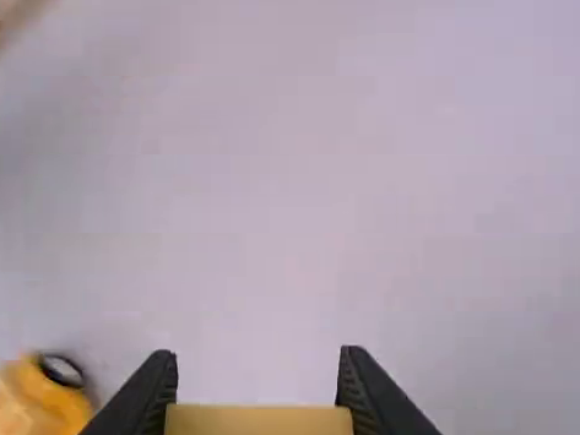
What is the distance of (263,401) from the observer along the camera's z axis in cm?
21.9

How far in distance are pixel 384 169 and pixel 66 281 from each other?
19.3 cm

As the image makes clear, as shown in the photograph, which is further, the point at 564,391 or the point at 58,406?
the point at 58,406

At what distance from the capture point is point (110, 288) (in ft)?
0.875

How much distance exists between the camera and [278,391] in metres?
0.219

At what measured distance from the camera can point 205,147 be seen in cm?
28.1

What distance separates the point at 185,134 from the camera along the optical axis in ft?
0.950

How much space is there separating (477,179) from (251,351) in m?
0.131

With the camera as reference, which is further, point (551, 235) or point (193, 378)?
point (193, 378)

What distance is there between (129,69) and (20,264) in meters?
0.150

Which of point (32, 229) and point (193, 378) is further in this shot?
point (32, 229)

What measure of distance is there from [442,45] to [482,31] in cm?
2.1

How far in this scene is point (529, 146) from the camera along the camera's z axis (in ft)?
0.731

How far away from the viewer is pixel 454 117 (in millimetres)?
239

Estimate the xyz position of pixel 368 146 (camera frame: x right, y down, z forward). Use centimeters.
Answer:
(4.0, -3.7, 24.8)

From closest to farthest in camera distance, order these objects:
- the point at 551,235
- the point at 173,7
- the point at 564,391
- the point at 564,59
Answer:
1. the point at 564,391
2. the point at 551,235
3. the point at 564,59
4. the point at 173,7

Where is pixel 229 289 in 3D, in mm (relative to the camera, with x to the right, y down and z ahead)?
(-31, 36, 244)

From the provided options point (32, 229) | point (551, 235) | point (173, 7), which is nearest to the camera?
point (551, 235)

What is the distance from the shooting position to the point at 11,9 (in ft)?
1.249

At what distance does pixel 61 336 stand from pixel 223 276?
0.103 m

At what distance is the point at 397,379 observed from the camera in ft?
0.674

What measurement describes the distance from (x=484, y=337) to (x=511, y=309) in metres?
0.016

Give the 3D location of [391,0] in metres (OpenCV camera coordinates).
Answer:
(0.059, -0.126, 0.277)
